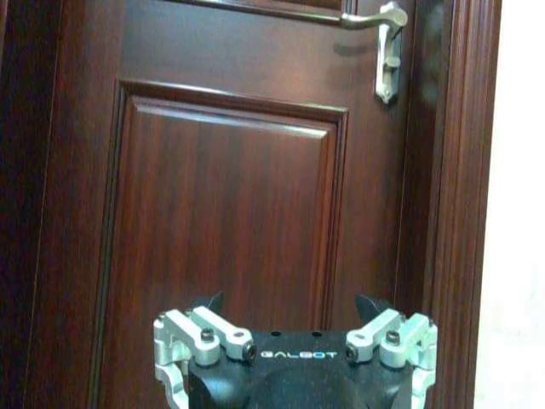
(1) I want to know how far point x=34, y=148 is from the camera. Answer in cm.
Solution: That's 49.8 cm.
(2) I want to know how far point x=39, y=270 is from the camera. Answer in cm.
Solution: That's 52.5 cm.
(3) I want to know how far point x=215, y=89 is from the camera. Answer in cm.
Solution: That's 54.1 cm.
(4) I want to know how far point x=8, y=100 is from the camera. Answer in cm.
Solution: That's 44.8 cm.
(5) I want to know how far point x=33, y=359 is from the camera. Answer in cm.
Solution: That's 52.5 cm.
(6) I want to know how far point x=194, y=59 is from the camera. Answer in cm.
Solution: That's 54.0 cm.
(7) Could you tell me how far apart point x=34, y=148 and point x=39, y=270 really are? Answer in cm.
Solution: That's roughly 17.3 cm.
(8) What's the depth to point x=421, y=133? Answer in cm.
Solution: 49.1 cm from the camera.
